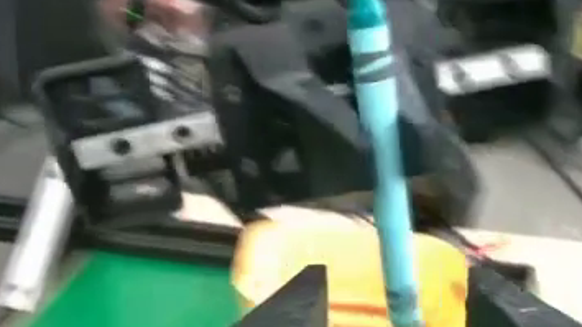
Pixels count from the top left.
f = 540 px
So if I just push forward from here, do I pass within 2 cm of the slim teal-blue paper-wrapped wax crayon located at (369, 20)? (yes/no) No.
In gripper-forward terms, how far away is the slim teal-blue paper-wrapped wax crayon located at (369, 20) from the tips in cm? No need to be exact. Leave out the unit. 3
